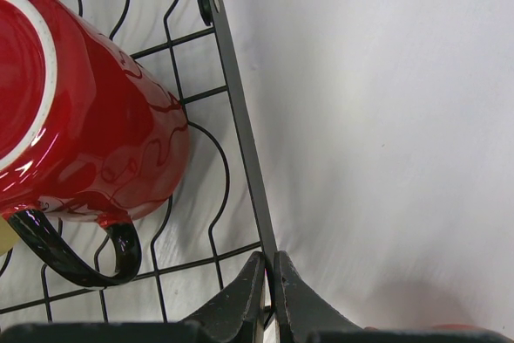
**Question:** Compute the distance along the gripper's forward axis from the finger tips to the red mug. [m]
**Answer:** around 0.016 meters

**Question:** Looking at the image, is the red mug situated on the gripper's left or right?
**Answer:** left

